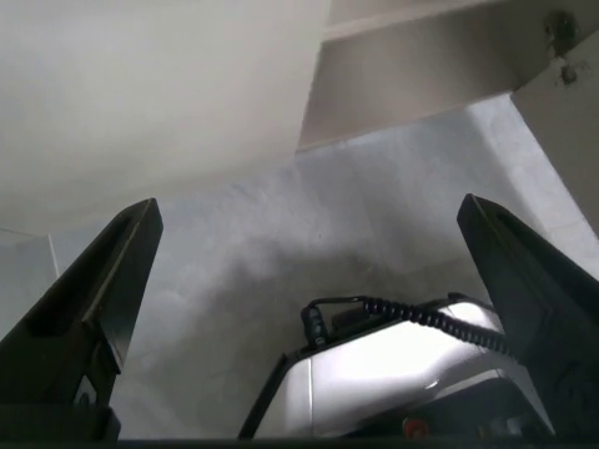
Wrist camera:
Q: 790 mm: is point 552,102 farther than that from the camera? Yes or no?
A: no
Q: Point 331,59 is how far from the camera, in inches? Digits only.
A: 24.7
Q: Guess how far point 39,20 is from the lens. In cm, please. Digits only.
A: 18.9
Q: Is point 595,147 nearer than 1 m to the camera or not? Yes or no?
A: yes
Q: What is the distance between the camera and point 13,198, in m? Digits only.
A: 0.398
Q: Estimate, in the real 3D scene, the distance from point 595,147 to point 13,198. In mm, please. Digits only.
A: 715
